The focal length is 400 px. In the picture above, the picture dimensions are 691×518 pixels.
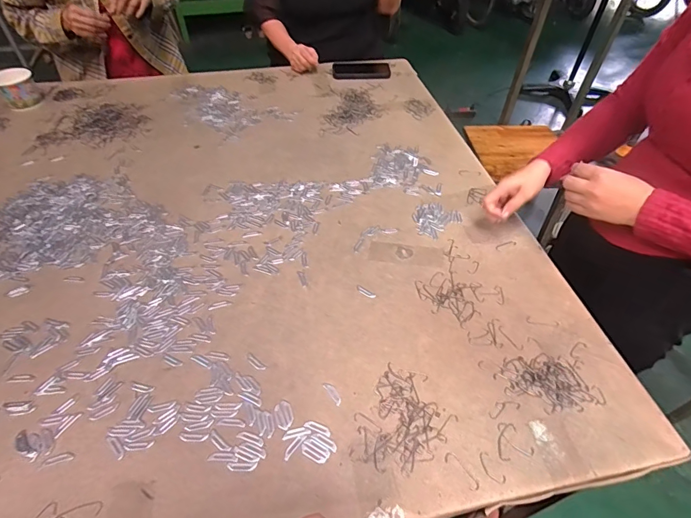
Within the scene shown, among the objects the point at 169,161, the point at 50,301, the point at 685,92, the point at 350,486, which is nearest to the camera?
the point at 350,486

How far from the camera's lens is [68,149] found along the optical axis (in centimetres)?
93.2

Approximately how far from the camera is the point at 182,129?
0.983 m

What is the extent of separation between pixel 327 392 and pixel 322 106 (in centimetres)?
80.8

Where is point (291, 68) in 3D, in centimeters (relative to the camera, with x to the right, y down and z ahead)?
(-16.9, -59.8, 124.5)

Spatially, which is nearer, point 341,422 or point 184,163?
point 341,422

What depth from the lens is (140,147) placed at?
0.946m

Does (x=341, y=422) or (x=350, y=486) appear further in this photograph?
(x=341, y=422)

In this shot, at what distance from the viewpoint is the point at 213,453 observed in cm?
48.5

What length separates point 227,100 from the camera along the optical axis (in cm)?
111.0

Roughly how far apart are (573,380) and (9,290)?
34.41 inches

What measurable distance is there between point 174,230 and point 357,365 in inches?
16.94

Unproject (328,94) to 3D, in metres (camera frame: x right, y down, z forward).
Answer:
(-0.048, -0.473, 1.140)

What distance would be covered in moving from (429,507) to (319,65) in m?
1.214

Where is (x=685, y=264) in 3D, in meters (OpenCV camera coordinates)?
(0.499, 0.007, 0.589)

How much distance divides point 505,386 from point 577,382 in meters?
0.102

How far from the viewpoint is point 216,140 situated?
960 millimetres

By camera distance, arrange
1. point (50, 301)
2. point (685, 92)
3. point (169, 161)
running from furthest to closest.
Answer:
point (169, 161) → point (50, 301) → point (685, 92)

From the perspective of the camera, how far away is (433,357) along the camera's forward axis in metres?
0.577

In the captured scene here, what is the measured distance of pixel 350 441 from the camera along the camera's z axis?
49.8 cm

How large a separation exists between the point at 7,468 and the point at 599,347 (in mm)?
792

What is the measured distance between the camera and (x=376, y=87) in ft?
3.849
